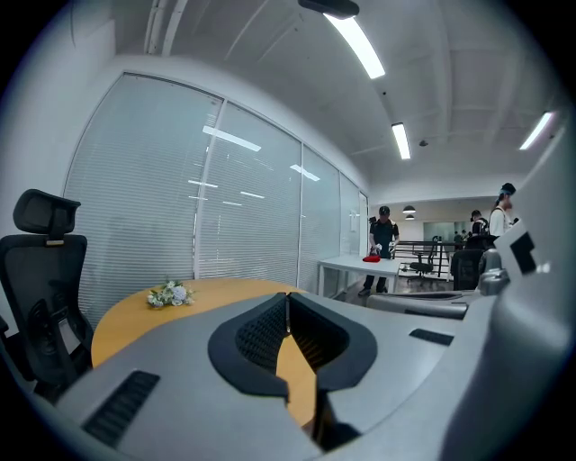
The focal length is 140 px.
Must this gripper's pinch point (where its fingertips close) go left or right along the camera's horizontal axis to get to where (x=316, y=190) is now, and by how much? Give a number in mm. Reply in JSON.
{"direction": "right", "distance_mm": 395}

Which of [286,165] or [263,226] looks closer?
[263,226]

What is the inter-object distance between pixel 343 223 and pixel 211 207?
2134 mm

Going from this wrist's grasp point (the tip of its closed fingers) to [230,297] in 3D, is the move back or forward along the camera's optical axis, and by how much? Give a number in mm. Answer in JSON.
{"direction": "forward", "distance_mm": 502}

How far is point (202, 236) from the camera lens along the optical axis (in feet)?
2.910

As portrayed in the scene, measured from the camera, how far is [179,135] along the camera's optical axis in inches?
28.56

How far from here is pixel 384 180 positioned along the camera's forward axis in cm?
362.0

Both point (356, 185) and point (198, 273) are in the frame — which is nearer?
point (198, 273)

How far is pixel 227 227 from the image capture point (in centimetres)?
101.1

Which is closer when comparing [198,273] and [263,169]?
[198,273]

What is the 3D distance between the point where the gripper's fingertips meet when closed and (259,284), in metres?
0.824

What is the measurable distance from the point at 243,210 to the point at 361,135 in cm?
341.8

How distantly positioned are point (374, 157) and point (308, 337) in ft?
16.113

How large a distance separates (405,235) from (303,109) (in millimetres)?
4500

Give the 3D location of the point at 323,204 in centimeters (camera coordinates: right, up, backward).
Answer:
(52.8, 35.3, -192.0)

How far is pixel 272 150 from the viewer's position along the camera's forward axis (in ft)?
4.305

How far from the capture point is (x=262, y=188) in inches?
48.56

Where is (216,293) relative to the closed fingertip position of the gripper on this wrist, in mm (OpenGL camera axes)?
(-376, -286, -517)

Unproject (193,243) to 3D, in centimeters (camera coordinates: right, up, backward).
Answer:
(-64.8, -10.1, -84.0)

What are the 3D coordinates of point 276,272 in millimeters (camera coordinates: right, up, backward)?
(-104, -435, -1329)

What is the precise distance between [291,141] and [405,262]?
4.389m

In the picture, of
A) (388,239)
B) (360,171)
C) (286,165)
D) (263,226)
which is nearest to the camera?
(263,226)

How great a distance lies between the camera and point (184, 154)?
2.536 ft

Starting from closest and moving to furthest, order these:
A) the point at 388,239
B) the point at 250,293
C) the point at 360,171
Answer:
the point at 250,293 < the point at 388,239 < the point at 360,171

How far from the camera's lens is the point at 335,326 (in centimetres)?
6.1

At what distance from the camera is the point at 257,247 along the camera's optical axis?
1.192m

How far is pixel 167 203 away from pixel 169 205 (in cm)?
1.7
